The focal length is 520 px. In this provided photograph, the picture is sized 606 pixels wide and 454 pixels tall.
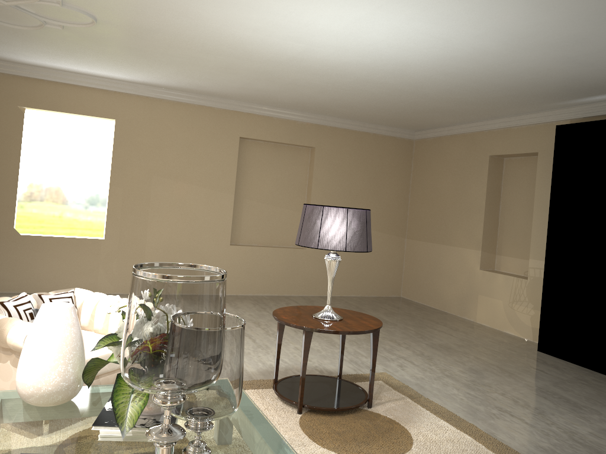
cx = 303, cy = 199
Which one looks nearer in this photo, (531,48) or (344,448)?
(344,448)

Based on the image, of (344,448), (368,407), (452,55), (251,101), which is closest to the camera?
(344,448)

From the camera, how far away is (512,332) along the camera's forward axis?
18.3 ft

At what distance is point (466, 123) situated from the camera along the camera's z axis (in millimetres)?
6478

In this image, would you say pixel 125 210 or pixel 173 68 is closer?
pixel 173 68

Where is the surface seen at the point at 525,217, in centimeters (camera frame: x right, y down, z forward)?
(248, 21, 583)

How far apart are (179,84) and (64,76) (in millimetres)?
1197

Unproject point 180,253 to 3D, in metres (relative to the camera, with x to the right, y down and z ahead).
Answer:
(-1.44, 0.65, 6.16)

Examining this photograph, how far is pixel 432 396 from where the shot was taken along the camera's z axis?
3.45m

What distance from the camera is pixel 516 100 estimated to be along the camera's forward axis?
5036mm

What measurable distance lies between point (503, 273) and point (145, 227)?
4.07 meters

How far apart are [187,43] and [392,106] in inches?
102

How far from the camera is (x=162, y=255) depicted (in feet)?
19.9

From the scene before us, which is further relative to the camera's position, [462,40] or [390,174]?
[390,174]

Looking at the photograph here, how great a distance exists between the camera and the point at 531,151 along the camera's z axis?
18.2ft

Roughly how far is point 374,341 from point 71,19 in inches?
121

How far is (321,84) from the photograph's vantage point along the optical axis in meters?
5.13

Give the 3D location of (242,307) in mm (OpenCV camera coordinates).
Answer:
(-658, 1192, 5739)

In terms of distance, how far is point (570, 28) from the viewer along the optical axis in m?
3.11

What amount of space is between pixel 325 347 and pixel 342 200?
2.89 meters

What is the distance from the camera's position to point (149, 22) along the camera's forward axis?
3.70m

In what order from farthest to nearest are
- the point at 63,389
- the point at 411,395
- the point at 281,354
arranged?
1. the point at 281,354
2. the point at 411,395
3. the point at 63,389

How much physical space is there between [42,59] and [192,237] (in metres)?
2.46
